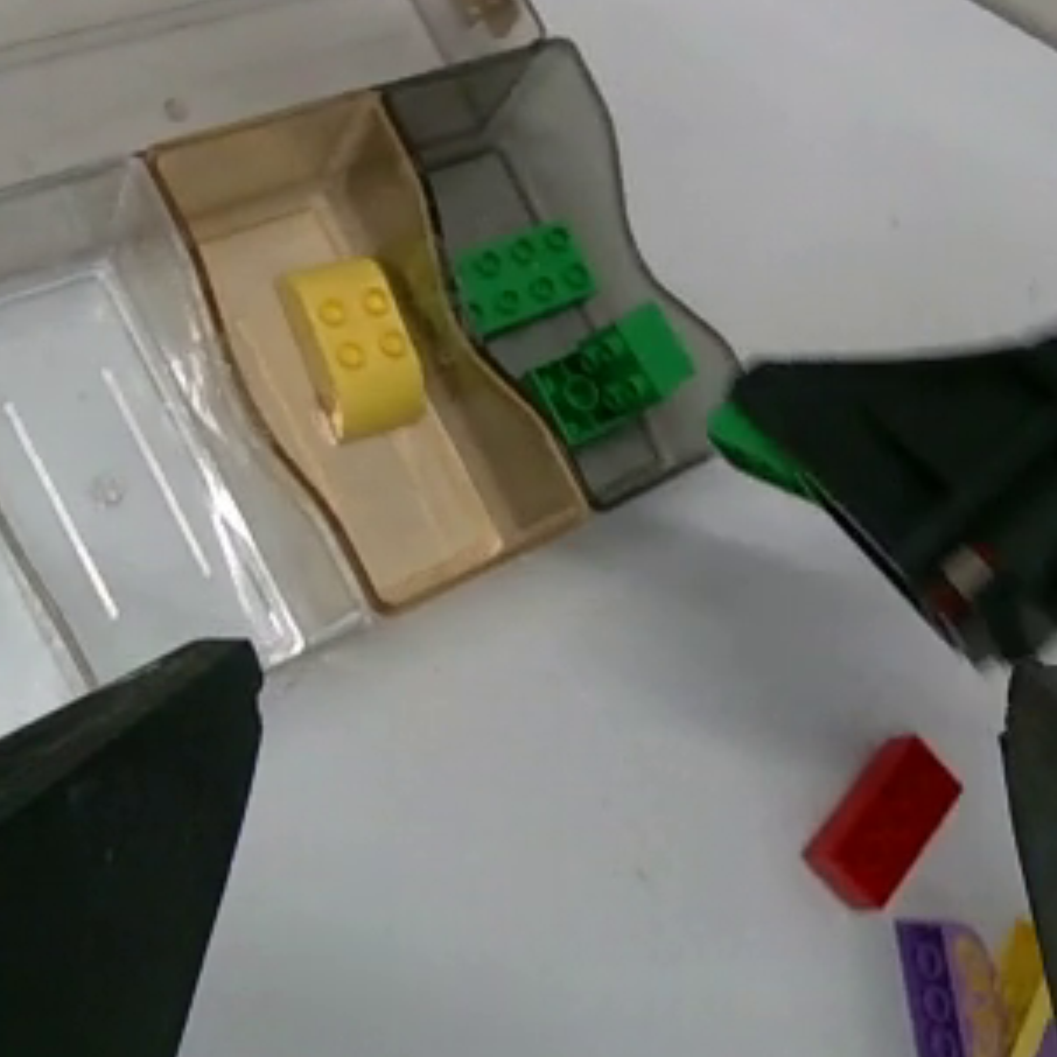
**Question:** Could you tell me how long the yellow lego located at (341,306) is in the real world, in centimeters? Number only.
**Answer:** 5.8

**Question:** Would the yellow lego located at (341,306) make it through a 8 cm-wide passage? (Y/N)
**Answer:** Y

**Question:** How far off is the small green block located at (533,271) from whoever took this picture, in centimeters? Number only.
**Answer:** 51.5

